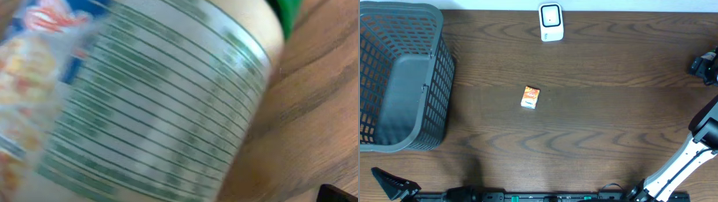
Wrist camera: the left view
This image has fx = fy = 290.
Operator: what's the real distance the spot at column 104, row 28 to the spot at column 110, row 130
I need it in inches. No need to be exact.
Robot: approx 1 inch
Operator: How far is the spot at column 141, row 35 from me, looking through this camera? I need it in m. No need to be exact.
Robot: Estimated at 0.06 meters.
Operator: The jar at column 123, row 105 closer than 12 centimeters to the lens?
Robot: yes
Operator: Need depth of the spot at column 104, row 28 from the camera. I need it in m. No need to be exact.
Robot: That's 0.06 meters.
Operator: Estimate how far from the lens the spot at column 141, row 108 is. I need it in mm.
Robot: Estimated at 62 millimeters.
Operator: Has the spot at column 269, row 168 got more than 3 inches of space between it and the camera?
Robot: yes
